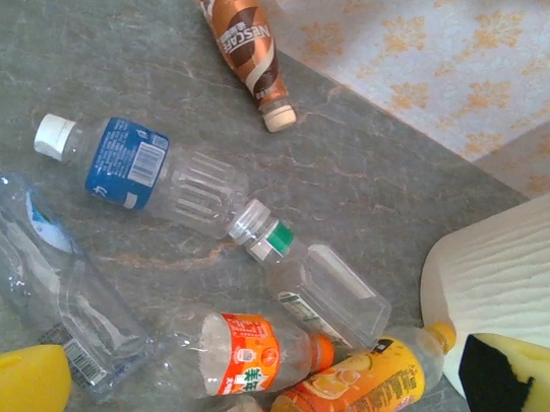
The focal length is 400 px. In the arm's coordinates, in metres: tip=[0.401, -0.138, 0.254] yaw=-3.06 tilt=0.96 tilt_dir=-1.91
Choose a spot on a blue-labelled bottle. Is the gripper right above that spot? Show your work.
Blue-labelled bottle: at (0, 219)
Going straight down, the gripper lands at: (111, 367)
Error right in the image ≈ -0.077 m
Error up in the image ≈ 0.085 m
Image right, in the arm's axes = (cos(yaw), sin(yaw)) = (cos(-3.06), sin(-3.06)) = (-0.997, -0.082)
Image up, in the arm's axes = (-sin(yaw), cos(yaw)) = (0.082, -0.997)
Move = error right × image right + error up × image up = -0.077 × (-0.997, -0.082) + 0.085 × (0.082, -0.997) = (0.084, -0.078) m
Target = tip + move = (0.401, -0.138) + (0.084, -0.078) = (0.485, -0.216) m
Length of the move = √(0.084² + (-0.078)²) = 0.115 m
Lined up (within 0.02 m)? 0.115 ≥ 0.02, so no
